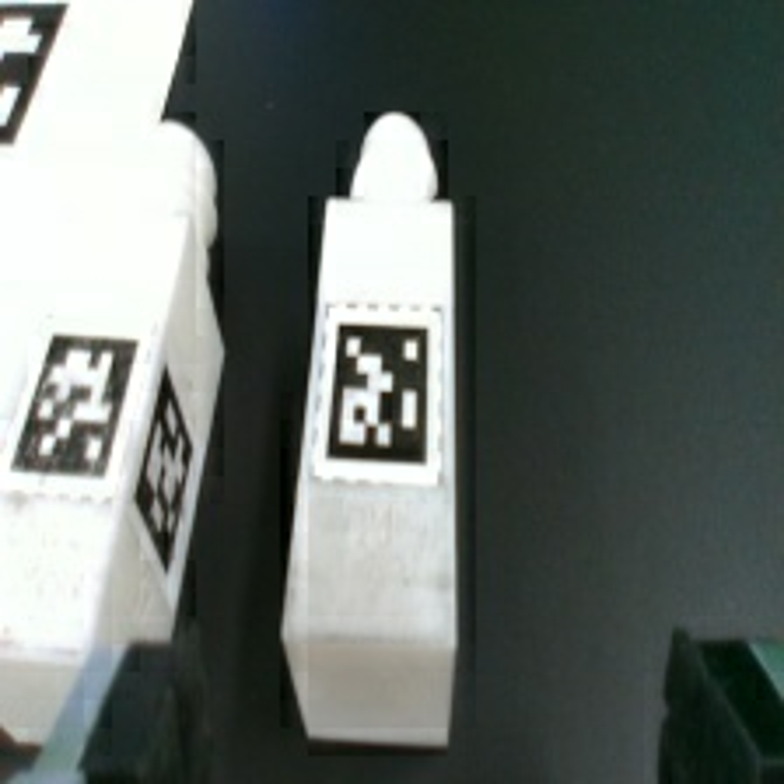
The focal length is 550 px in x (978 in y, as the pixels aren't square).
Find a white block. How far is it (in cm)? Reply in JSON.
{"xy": [372, 593], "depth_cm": 9.8}
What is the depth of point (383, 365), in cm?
11.6
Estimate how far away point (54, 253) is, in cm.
17.0
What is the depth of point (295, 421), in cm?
14.8
